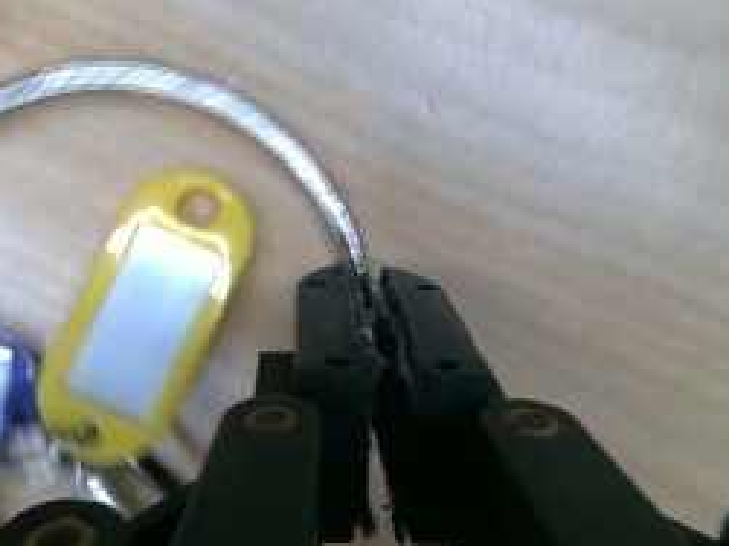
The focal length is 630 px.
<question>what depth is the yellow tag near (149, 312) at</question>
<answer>Somewhere near 103 mm.</answer>
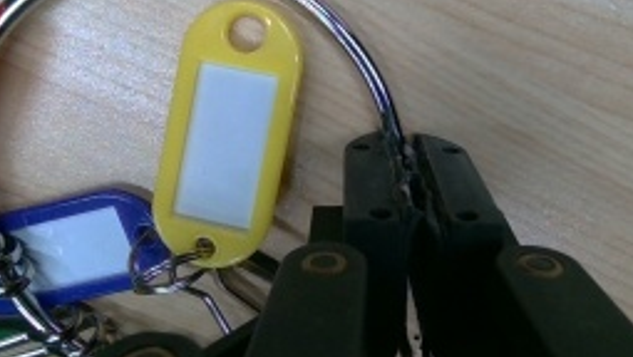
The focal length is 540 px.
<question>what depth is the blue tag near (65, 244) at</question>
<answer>Somewhere near 114 mm.</answer>
